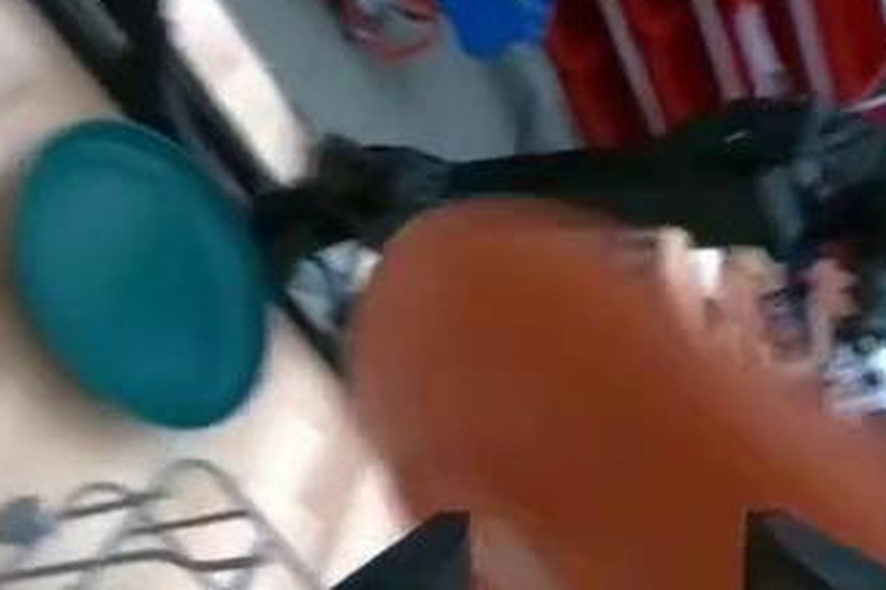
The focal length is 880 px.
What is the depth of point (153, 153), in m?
0.562
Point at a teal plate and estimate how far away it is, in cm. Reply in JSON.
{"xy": [137, 256], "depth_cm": 54.7}
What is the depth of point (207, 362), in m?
0.574
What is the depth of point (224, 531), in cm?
57.2
